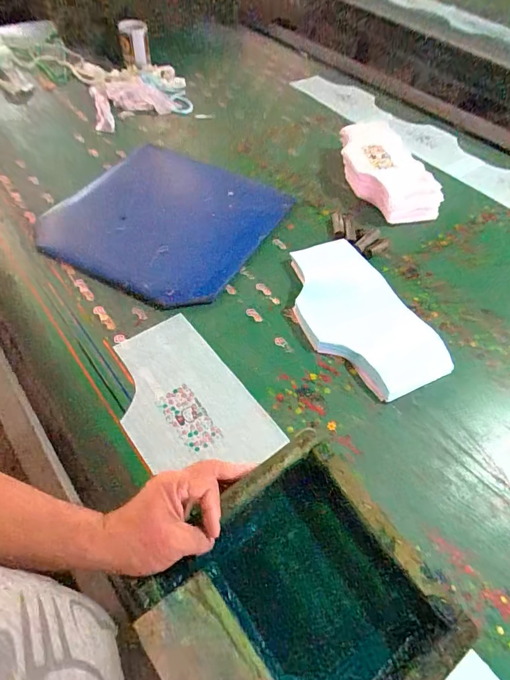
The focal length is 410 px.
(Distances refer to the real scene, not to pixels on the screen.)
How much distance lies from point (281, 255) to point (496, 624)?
0.607m

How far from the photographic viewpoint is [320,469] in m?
0.464

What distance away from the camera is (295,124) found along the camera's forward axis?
1010 millimetres

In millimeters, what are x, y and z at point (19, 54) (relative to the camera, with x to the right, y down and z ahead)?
(-676, -820, 1162)

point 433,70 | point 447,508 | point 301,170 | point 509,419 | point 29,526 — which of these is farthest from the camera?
point 433,70

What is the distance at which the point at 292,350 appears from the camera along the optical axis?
0.643 metres

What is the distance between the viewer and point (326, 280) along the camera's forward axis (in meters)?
0.694

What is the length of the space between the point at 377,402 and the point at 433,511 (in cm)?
15.6

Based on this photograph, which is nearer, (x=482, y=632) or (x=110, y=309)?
(x=482, y=632)

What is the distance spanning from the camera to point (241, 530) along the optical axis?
449mm

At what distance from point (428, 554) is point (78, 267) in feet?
2.272

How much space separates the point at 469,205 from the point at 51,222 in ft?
2.767

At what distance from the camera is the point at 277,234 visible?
0.798 metres

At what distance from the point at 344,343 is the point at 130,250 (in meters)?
0.413

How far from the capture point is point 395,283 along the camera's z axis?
0.730 m

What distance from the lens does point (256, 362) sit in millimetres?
624

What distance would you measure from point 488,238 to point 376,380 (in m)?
0.449

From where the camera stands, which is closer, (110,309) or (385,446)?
(385,446)

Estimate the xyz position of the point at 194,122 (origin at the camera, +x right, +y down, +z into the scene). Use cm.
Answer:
(-15.4, -54.9, 102.0)

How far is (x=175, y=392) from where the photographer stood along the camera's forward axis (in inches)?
23.14

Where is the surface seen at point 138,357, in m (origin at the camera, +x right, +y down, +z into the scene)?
(-0.177, 0.027, 0.617)

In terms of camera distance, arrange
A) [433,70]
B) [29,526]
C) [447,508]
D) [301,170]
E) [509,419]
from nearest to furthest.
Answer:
1. [29,526]
2. [447,508]
3. [509,419]
4. [301,170]
5. [433,70]

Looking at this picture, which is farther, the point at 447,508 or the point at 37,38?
the point at 37,38
